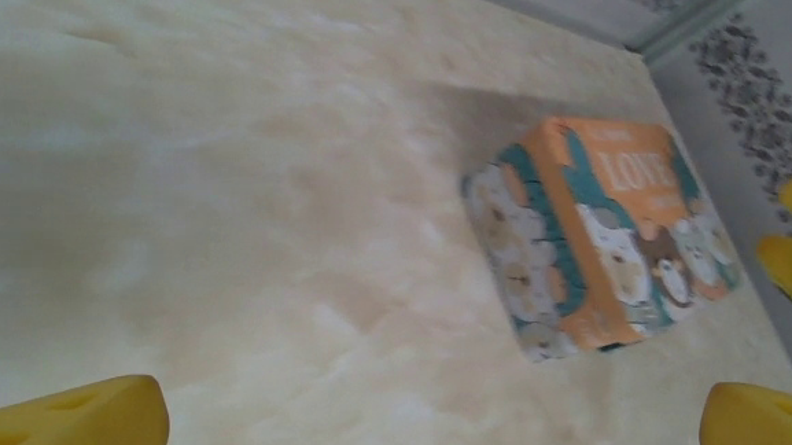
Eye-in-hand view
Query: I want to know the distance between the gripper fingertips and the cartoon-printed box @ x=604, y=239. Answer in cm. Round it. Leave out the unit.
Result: 21
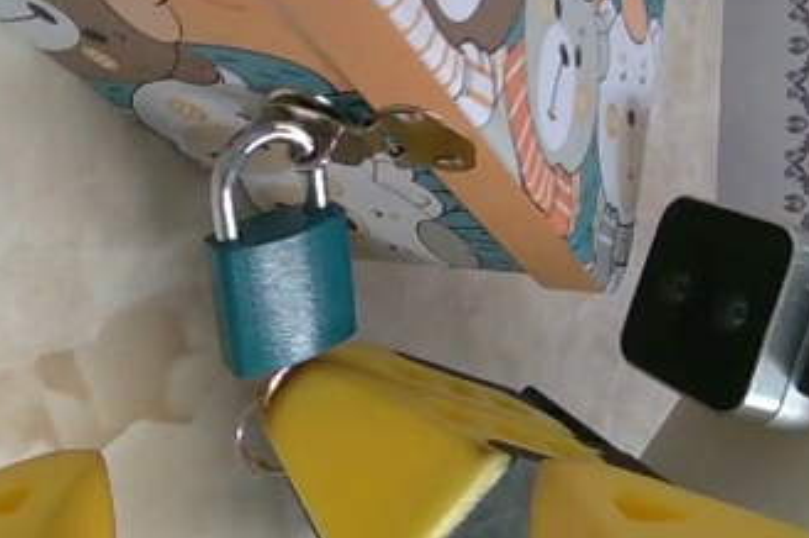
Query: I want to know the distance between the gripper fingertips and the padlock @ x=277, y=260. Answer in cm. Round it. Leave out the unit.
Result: 7
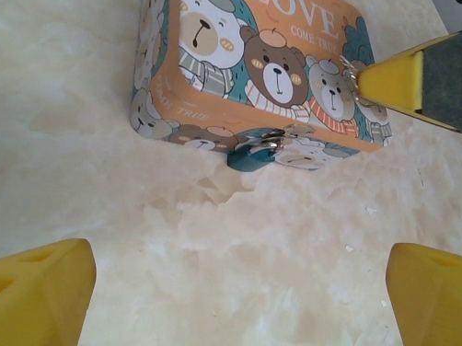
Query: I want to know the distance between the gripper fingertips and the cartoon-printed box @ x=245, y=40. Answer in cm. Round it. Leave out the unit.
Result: 14
